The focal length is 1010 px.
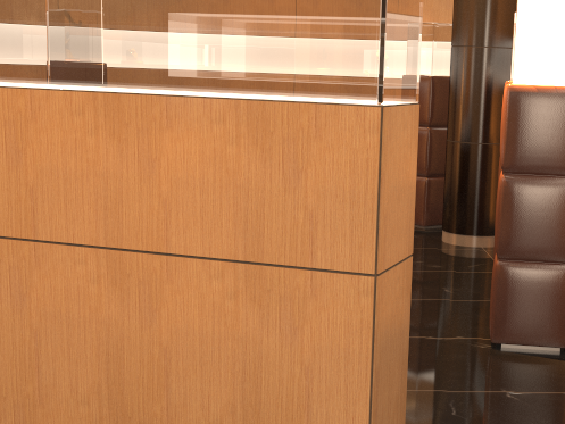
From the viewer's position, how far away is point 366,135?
9.95 feet

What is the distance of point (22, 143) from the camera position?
3.52 metres

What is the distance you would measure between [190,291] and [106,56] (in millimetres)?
806

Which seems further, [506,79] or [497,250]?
[506,79]

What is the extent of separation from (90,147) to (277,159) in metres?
0.67

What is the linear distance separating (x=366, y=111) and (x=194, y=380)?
3.53 ft

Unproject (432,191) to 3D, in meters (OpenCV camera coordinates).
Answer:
(1.47, -0.20, 9.83)

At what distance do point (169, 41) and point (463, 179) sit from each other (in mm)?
6023

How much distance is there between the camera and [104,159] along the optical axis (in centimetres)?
340

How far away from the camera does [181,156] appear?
3287 mm

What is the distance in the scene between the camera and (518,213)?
5506mm

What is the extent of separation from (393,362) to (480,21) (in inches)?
234

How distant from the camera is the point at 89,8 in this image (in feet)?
11.0

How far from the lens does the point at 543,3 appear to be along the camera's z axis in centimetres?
537

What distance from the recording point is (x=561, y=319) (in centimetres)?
554

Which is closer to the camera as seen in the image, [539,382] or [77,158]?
[77,158]

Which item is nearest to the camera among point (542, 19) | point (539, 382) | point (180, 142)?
point (180, 142)

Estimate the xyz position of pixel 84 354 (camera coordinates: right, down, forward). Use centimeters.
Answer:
(-68, 49, 353)

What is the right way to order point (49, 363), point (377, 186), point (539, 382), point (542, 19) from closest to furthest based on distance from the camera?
point (377, 186)
point (49, 363)
point (539, 382)
point (542, 19)

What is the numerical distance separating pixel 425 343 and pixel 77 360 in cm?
270

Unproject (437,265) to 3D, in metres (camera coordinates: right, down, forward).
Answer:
(1.25, 0.43, 8.10)

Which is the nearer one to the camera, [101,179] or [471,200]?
[101,179]

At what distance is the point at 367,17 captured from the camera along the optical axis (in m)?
2.99
